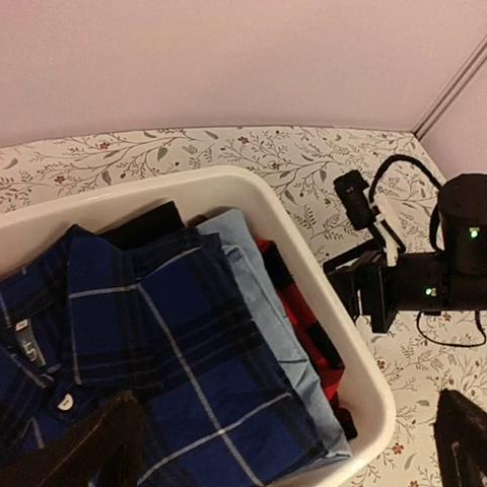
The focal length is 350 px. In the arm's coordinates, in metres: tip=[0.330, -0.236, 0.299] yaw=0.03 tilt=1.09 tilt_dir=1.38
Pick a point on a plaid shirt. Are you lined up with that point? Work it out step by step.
Plaid shirt: pixel (220, 400)
Spot straight below the gripper: (206, 428)
Error right in the picture ≈ 0.009 m
Error up in the picture ≈ 0.021 m
Picture right, in the arm's axes = (cos(yaw), sin(yaw)) = (cos(0.03), sin(0.03)) = (1.000, 0.030)
Picture up, in the arm's axes = (-sin(yaw), cos(yaw)) = (-0.030, 1.000)
Move = error right × picture right + error up × picture up = 0.009 × (1.000, 0.030) + 0.021 × (-0.030, 1.000) = (0.008, 0.021) m
Target = tip + move = (0.330, -0.236) + (0.008, 0.021) = (0.338, -0.215) m
Distance to move = √(0.008² + 0.021²) = 0.022 m
Lined up (within 0.02 m)? 0.022 ≥ 0.02, so no
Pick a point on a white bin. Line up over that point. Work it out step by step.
White bin: pixel (208, 192)
Spot straight below the gripper: (206, 428)
Error right in the picture ≈ -0.020 m
Error up in the picture ≈ 0.205 m
Picture right, in the arm's axes = (cos(yaw), sin(yaw)) = (cos(0.03), sin(0.03)) = (1.000, 0.030)
Picture up, in the arm's axes = (-sin(yaw), cos(yaw)) = (-0.030, 1.000)
Move = error right × picture right + error up × picture up = -0.020 × (1.000, 0.030) + 0.205 × (-0.030, 1.000) = (-0.026, 0.204) m
Target = tip + move = (0.330, -0.236) + (-0.026, 0.204) = (0.304, -0.032) m
Distance to move = √((-0.026)² + 0.204²) = 0.206 m
Lined up before the move (within 0.02 m)? 0.206 ≥ 0.02, so no
